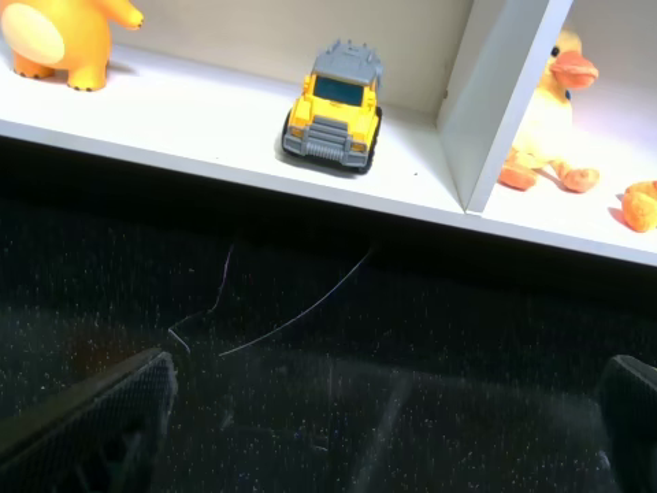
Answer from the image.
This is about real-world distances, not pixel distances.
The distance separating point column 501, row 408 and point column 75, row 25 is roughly thirty-eight centimetres.
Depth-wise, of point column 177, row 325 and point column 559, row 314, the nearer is point column 177, row 325.
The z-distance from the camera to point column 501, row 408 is twenty-eight centimetres.
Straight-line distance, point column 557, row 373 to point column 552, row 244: ten centimetres.
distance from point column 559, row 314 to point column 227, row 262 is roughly twenty-nine centimetres
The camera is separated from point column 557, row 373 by thirty-two centimetres.
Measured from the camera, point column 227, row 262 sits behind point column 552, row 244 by five centimetres.
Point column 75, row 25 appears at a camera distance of thirty-one centimetres.
